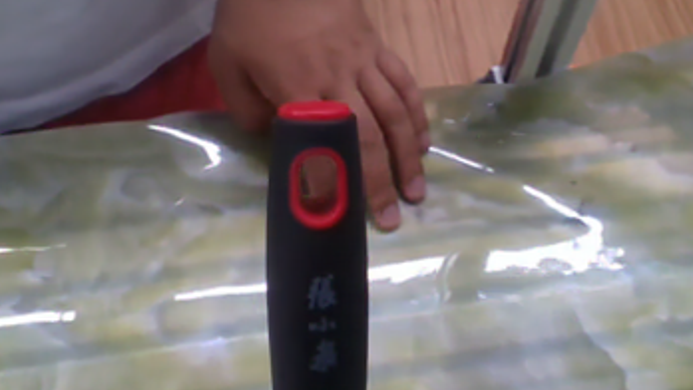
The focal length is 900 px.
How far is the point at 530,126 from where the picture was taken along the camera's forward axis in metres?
0.57

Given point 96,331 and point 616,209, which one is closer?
point 96,331

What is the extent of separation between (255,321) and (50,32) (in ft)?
0.69

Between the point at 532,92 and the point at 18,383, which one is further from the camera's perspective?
the point at 532,92

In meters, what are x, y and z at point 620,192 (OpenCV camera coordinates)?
(0.169, -0.002, 0.558)

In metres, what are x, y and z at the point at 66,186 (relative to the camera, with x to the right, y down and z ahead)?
(-0.171, -0.005, 0.549)

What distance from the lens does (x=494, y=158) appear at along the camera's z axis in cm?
56.6

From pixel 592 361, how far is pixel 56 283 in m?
0.31

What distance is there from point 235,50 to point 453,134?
147 mm

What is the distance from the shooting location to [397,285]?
0.53 meters

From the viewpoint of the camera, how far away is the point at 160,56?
614 millimetres

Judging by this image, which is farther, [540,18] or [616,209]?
[616,209]

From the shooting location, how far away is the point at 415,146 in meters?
0.55

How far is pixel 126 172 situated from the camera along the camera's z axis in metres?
0.56

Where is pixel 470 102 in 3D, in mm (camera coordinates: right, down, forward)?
(78, -58, 566)

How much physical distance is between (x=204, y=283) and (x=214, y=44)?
0.14 m

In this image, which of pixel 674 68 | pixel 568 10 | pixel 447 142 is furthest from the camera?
pixel 447 142

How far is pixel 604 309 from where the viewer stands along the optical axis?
52.2 centimetres

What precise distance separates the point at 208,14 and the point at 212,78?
0.05 m

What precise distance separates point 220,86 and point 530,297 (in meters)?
0.23

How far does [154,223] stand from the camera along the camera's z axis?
0.54 m

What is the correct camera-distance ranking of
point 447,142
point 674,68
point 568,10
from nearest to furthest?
1. point 568,10
2. point 674,68
3. point 447,142

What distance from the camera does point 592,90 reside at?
1.786 ft
